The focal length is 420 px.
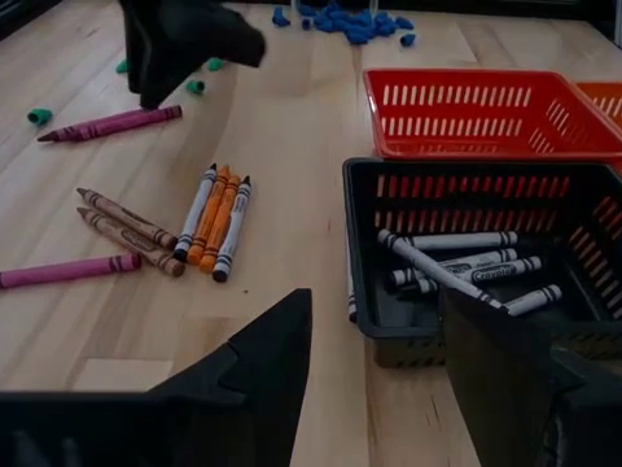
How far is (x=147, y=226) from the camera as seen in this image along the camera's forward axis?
0.866 feet

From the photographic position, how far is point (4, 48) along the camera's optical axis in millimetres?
472

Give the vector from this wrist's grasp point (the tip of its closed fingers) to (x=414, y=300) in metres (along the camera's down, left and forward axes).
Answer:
(0.017, -0.038, 0.120)

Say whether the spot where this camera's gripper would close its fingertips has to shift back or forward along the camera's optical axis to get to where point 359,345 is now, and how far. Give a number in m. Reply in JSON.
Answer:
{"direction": "forward", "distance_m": 0.104}

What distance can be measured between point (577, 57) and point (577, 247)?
36.2 centimetres

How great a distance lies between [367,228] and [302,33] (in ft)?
1.184

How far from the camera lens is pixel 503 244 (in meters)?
0.250

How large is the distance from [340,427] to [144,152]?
254 millimetres

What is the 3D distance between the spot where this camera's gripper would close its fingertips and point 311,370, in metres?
0.107

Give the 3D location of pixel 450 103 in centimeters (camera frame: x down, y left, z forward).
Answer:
(-10.1, -10.8, 31.8)

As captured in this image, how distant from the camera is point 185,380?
0.203 ft

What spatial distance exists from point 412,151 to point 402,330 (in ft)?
0.678

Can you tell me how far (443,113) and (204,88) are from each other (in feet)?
0.744

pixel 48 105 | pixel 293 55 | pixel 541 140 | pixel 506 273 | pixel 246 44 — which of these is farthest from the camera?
pixel 293 55

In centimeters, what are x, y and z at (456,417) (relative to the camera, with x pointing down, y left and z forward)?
(8.3, -6.6, 18.5)

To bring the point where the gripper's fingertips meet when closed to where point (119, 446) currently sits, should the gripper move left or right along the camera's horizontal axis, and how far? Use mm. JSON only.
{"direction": "left", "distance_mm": 35}

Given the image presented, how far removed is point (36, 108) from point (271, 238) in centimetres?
26.6

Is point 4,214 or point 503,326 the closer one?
point 503,326

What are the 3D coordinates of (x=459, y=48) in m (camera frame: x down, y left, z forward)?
(-0.221, -0.178, 0.488)

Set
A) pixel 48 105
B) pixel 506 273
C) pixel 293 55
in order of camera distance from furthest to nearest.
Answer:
pixel 293 55
pixel 48 105
pixel 506 273

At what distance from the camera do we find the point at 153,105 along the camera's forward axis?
1.076 feet

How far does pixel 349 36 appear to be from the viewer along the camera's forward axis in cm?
49.7

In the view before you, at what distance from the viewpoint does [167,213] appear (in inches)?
11.15

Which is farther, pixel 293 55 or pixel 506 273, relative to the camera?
pixel 293 55

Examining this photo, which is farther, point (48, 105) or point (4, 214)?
point (48, 105)

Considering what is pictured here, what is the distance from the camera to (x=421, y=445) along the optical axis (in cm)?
17.6

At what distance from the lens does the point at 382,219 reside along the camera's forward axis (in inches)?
9.87
